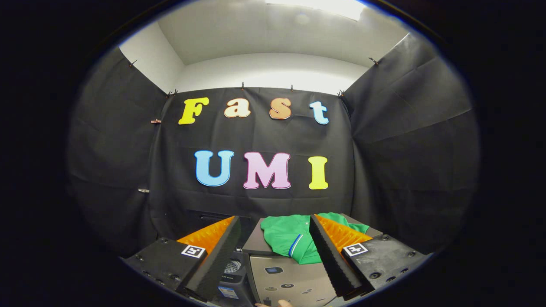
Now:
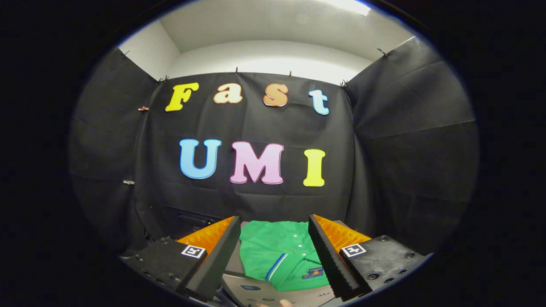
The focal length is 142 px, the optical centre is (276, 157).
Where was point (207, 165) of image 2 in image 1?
[222, 174]
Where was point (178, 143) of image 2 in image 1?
[194, 154]
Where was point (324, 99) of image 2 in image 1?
[323, 109]
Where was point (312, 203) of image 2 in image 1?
[318, 204]
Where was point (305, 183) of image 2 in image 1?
[311, 186]
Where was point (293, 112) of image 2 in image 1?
[297, 124]
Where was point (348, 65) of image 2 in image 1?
[344, 74]
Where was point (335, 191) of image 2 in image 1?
[339, 192]
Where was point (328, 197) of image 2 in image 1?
[332, 198]
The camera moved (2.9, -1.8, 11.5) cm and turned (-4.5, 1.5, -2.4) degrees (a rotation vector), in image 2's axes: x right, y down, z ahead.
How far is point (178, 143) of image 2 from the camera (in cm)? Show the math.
In image 1: (194, 154)
Lens distortion: too large to triangulate
Estimated depth ≈ 83.8 cm
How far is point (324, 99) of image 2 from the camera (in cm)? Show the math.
In image 1: (323, 109)
Lens distortion: too large to triangulate
Estimated depth ≈ 105.1 cm
